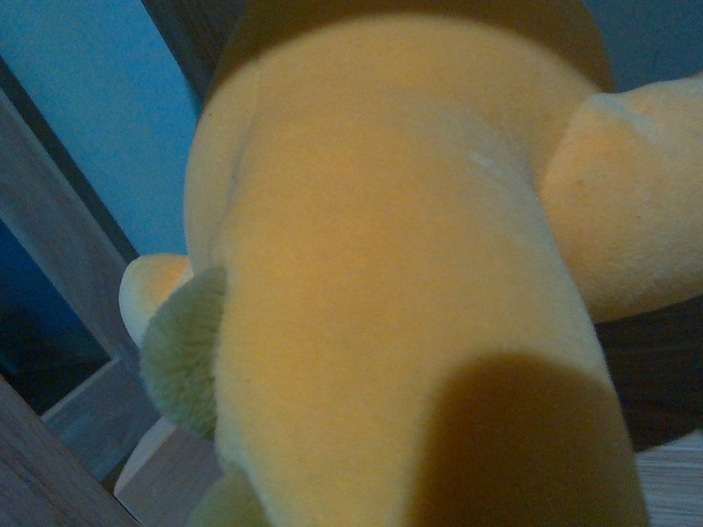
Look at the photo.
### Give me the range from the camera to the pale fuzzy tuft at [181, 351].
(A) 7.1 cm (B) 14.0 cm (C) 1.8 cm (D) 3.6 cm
(A) 7.1 cm

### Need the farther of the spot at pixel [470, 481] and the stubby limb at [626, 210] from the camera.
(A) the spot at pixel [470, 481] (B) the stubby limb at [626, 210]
(B) the stubby limb at [626, 210]

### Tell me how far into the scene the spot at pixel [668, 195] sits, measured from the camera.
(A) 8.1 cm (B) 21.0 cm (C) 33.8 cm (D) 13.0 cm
(A) 8.1 cm

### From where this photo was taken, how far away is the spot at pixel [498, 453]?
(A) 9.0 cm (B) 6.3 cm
(B) 6.3 cm

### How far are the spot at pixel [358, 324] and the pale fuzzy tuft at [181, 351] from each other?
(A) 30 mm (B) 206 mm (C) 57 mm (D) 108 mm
(A) 30 mm

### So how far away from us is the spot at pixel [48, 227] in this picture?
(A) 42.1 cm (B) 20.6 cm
(A) 42.1 cm

